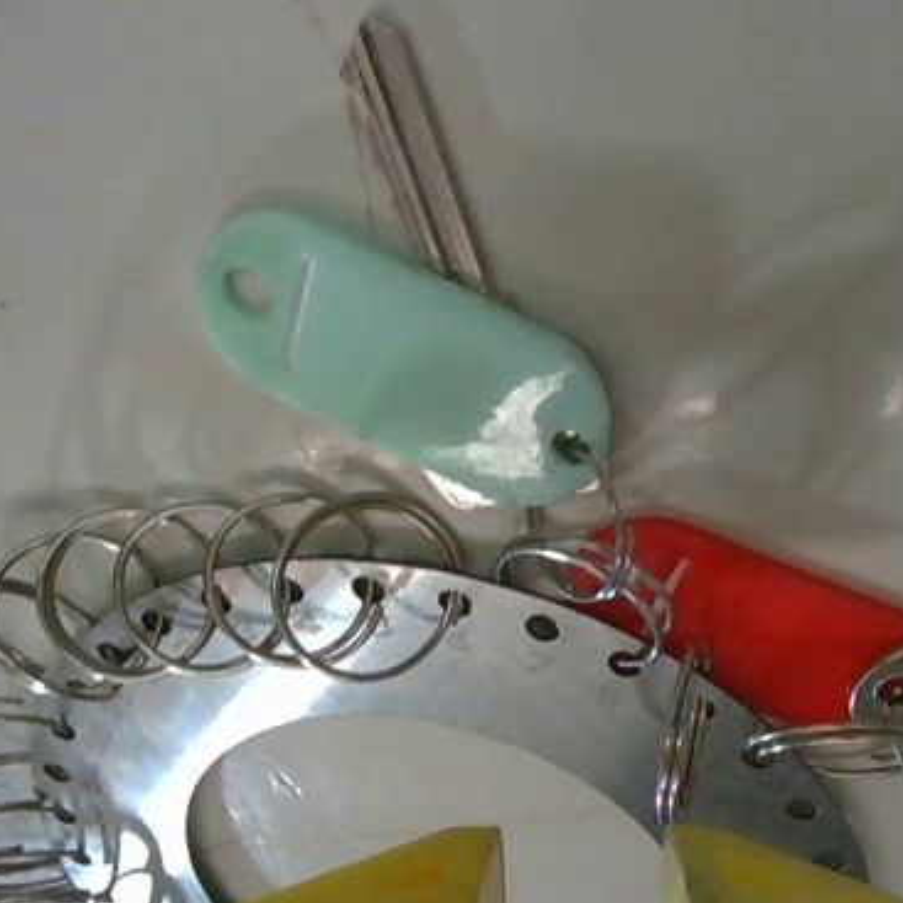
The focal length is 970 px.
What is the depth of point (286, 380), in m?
0.111
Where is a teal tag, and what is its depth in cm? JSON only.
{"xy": [343, 330], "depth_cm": 10.6}
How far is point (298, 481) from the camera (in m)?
0.121
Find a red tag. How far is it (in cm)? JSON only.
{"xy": [791, 633], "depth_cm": 11.9}
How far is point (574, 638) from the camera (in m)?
0.125
